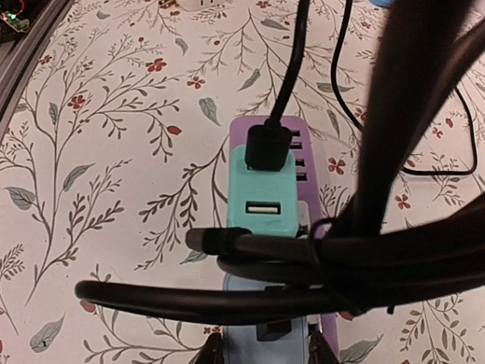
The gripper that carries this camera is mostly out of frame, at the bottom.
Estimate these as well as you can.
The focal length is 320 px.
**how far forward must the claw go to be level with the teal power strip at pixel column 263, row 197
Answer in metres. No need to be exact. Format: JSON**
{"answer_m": 0.03}

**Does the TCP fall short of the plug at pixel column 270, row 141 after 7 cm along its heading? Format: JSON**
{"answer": false}

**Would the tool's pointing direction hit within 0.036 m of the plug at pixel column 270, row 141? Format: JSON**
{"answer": false}

